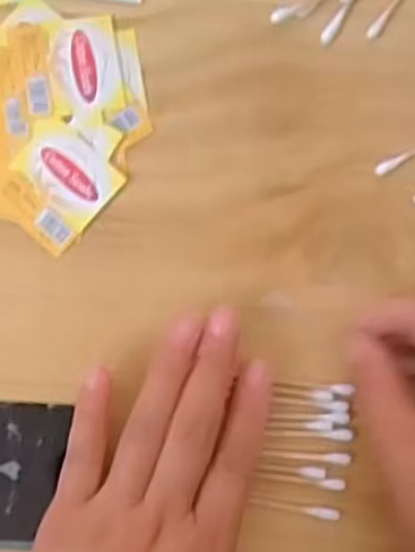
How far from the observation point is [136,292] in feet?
1.070

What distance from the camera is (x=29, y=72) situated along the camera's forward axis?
13.30 inches

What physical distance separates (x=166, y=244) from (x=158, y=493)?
101mm

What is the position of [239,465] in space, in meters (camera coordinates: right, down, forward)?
(0.012, 0.075, 0.306)

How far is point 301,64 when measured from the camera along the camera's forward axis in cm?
34.7

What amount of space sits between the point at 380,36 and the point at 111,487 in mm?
215

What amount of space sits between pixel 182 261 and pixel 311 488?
10.7cm

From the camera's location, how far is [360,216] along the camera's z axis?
1.124 ft

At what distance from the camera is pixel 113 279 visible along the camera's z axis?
1.074 ft

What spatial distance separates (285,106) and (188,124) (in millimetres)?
41

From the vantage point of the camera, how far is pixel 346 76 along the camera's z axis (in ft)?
1.144

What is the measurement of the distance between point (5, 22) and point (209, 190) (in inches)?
4.24

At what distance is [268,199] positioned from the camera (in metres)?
0.338

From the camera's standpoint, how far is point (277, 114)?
0.343 meters

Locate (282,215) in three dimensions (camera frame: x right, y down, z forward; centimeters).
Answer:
(3.1, -2.4, 33.8)

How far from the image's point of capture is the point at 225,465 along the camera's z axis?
30.4cm

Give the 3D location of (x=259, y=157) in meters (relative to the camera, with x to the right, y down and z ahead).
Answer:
(0.021, -0.047, 0.340)
